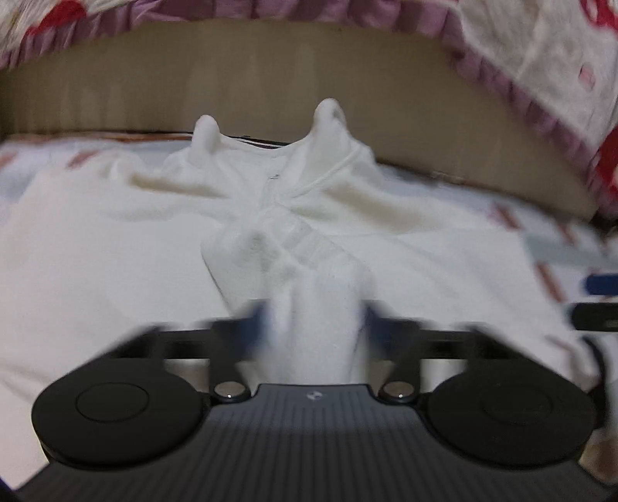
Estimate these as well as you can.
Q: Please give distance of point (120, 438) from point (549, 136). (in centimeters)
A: 55 cm.
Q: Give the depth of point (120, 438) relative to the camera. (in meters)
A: 0.04 m.
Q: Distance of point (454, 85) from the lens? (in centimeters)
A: 32 cm.
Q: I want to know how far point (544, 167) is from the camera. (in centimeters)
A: 39 cm.
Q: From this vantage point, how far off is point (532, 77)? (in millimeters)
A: 282 mm.
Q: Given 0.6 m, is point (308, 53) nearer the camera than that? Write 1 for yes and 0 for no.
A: 1
